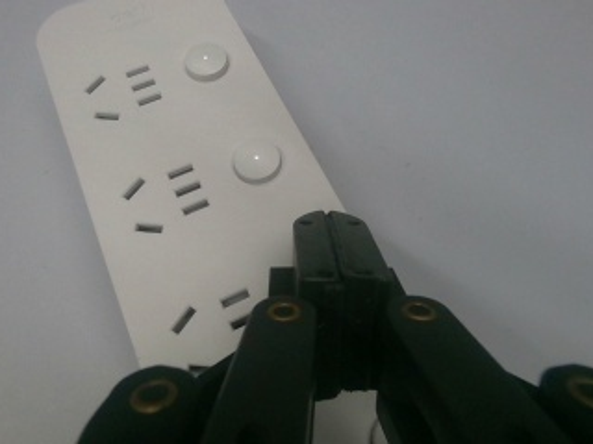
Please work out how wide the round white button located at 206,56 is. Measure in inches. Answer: Around 0.6 inches
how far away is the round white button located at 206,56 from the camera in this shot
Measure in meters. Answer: Around 0.136 meters
